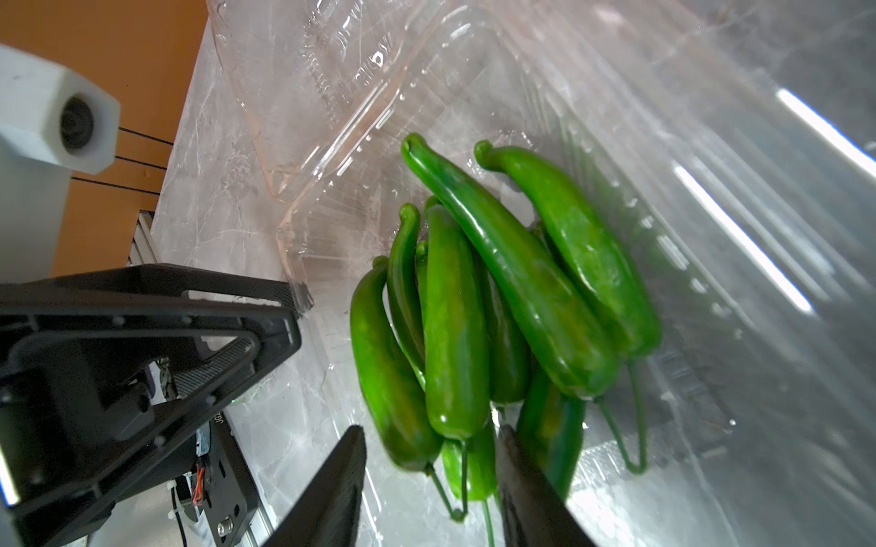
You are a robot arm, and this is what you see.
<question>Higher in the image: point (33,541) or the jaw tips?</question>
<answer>The jaw tips.</answer>
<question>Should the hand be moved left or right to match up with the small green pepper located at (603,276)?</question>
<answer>Right.</answer>
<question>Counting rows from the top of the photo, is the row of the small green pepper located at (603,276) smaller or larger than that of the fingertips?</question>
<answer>Smaller.</answer>
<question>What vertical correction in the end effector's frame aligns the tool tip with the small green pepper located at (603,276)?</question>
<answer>Up 4.2 cm.</answer>
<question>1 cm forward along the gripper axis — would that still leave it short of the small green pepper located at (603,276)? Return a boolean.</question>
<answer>True</answer>
